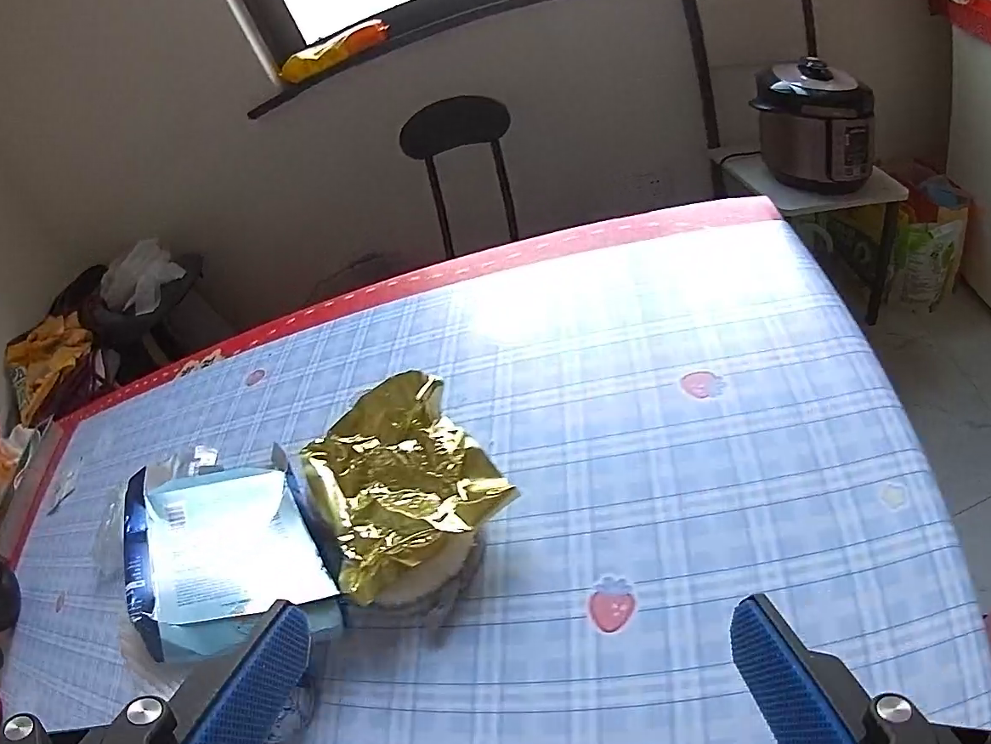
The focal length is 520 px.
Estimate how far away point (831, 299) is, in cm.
33.4
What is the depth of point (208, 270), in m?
1.212
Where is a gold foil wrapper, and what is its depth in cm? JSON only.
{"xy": [399, 478], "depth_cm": 32.8}
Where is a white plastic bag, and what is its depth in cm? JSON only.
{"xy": [134, 278], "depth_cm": 94.5}
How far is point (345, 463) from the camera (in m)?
0.336
